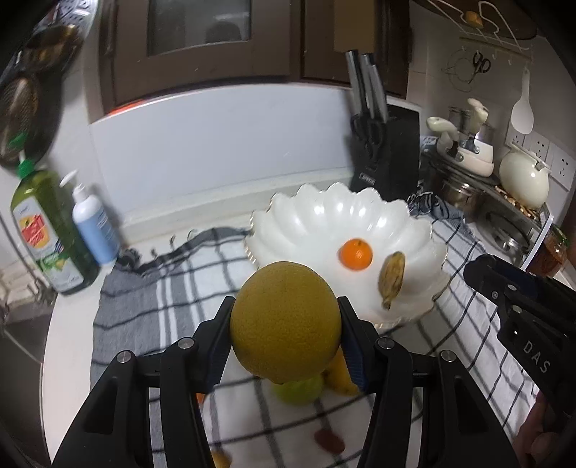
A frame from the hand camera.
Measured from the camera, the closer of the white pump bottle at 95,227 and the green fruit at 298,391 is the green fruit.
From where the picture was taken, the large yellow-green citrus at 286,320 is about 3.1 inches away.
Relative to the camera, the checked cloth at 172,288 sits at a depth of 11.4 inches.
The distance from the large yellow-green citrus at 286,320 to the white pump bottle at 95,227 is 14.3 inches.
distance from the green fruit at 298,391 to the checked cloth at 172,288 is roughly 8.9 inches
